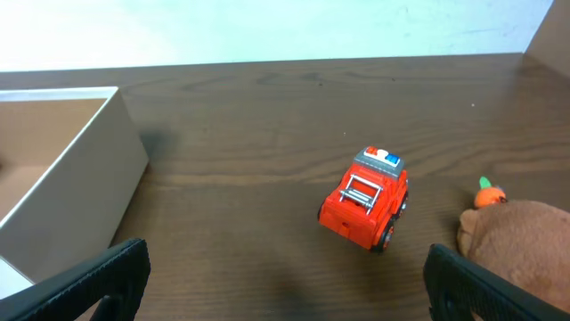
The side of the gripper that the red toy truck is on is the right.
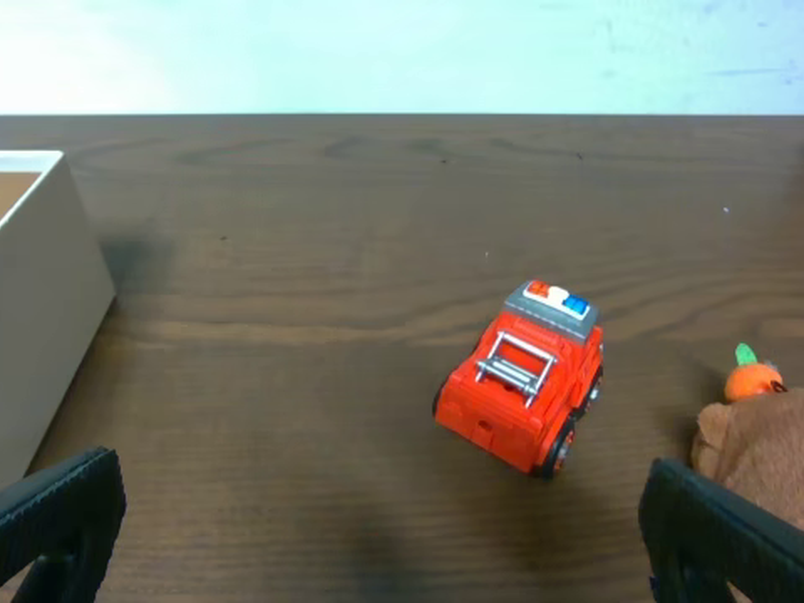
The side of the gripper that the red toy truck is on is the right.
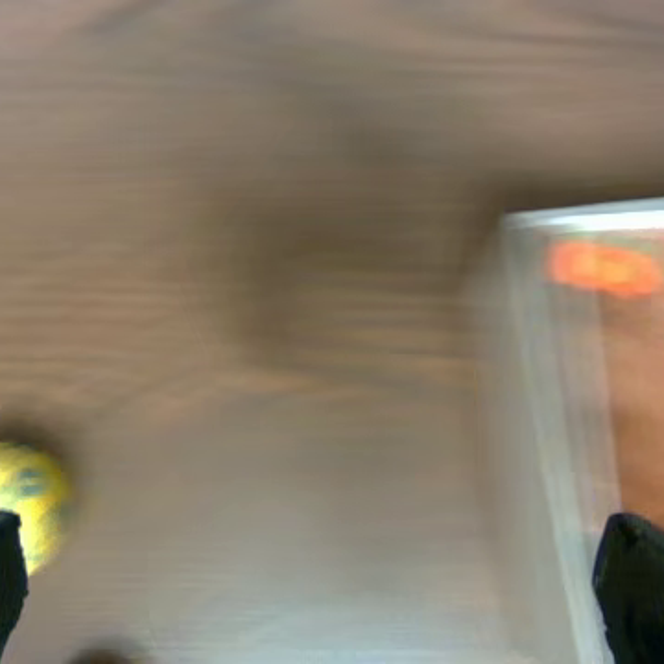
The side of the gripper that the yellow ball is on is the left.
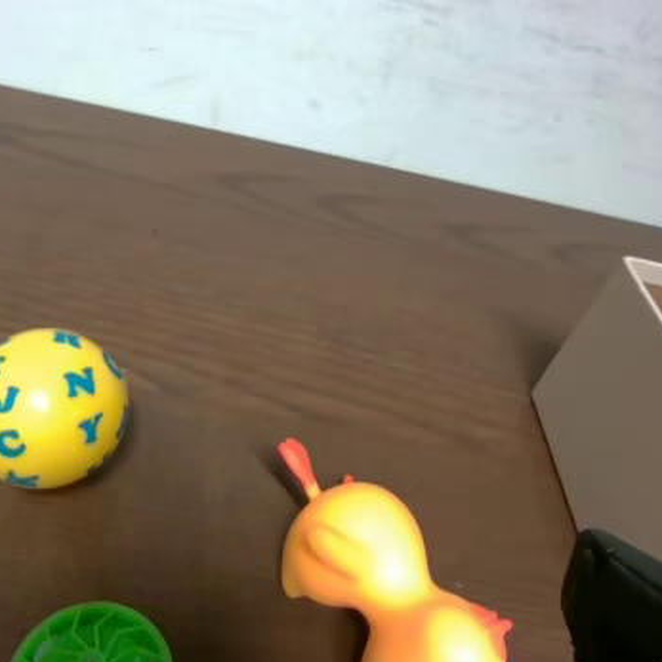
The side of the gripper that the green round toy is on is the left.
